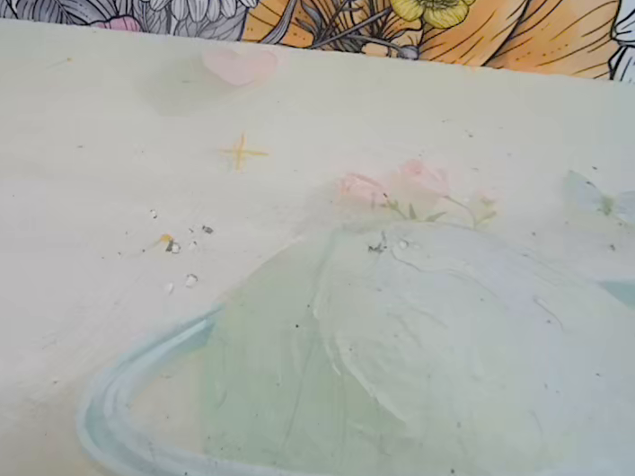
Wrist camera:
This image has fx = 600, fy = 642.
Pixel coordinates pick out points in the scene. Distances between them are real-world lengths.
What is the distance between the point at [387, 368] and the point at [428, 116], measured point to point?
19.7 cm
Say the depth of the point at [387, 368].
25.8 cm
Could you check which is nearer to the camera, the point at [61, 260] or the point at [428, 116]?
The point at [61, 260]
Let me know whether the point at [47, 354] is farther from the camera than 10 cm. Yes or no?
Yes
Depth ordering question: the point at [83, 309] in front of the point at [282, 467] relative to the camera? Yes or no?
No
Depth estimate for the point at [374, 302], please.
28.3 cm
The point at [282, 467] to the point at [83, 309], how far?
10.9 cm
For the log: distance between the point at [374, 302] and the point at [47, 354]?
14.5 cm
